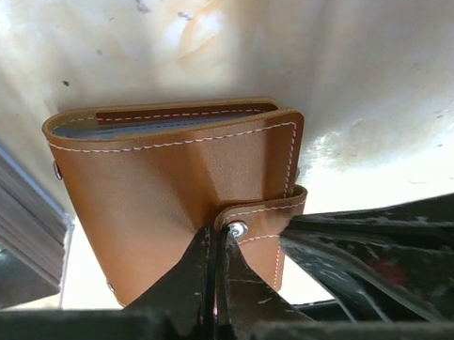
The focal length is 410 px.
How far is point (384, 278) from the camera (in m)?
0.092
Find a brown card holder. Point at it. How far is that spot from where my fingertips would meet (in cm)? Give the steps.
Where the fingertips would meet: pixel (214, 241), depth ~ 14.9 cm
Brown card holder: pixel (176, 167), depth ~ 12.7 cm
Ahead = object depth - fingertip depth = 12.7 - 14.9 = -2.2 cm
Right of the fingertips ~ -1.2 cm
Down from the fingertips ~ -2.6 cm
Straight-line distance = sqrt(ahead**2 + right**2 + down**2) = sqrt((-2.2)**2 + (-1.2)**2 + (-2.6)**2) = 3.6 cm
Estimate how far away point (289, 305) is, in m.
0.079
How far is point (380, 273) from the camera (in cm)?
9.4
